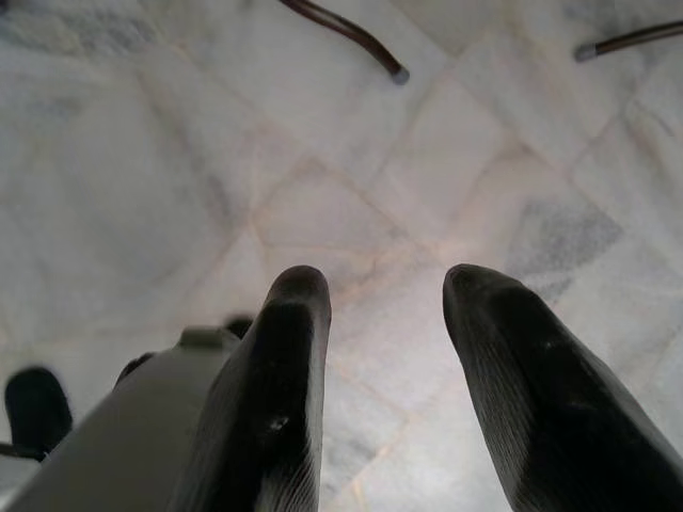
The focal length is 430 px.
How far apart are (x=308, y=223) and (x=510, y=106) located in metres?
0.406

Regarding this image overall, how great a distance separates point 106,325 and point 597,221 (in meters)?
0.811

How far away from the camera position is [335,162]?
27.21 inches

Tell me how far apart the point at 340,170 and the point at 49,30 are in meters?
0.497

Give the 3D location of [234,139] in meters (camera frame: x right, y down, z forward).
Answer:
(-0.169, -0.176, 0.676)

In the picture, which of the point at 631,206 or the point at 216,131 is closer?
the point at 216,131

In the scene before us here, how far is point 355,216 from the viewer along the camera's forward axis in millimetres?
687

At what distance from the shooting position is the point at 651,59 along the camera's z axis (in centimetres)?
81.6

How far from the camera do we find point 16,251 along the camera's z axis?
625 mm

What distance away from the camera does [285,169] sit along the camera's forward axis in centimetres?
68.1

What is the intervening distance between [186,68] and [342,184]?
0.306m

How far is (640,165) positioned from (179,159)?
31.16 inches

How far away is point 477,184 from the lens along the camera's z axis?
718mm

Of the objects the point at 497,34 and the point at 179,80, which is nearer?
the point at 179,80

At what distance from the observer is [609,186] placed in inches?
29.63

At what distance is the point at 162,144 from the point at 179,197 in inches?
3.46

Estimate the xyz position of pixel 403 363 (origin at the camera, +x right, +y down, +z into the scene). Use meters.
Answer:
(0.097, 0.175, 0.675)

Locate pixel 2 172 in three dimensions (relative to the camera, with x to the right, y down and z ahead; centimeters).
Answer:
(-50.1, -11.7, 63.4)

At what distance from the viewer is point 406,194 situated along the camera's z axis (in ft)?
2.298

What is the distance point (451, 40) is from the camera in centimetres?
73.8
